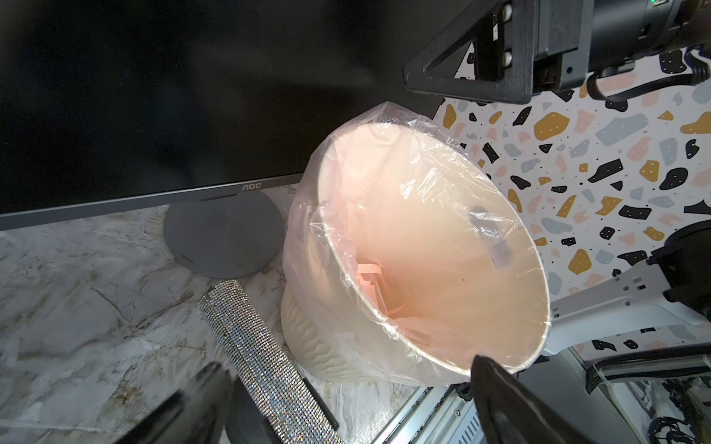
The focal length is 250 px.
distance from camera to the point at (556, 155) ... 24 in
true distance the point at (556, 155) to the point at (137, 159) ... 31 in
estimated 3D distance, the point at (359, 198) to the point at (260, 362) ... 10 in
